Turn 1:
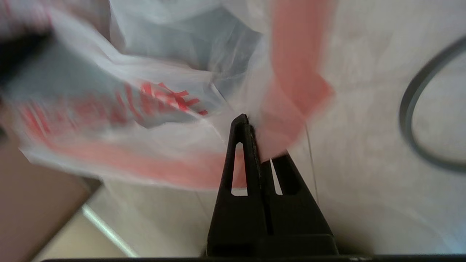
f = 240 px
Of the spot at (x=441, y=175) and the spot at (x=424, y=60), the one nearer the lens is the spot at (x=424, y=60).
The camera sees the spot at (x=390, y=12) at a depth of 32.9 cm.
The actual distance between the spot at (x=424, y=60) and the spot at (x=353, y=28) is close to 11.9 cm.
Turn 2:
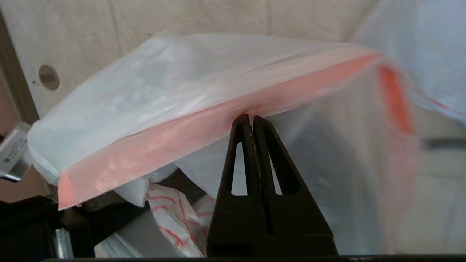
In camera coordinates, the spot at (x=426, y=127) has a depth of 37.4 cm.
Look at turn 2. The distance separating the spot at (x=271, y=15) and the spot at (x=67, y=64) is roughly 47.2 cm.
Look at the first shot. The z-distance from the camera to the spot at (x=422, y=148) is 42.2 cm.
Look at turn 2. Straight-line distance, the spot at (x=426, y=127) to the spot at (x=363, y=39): 18.4 cm.
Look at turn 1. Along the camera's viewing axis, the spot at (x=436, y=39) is 33.3 cm out.
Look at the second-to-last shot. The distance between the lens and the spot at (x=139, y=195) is 69.4 cm.
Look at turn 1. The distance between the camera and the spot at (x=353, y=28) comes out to 34.9 cm.
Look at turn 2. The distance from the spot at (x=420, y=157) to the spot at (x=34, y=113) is 88.0 cm.
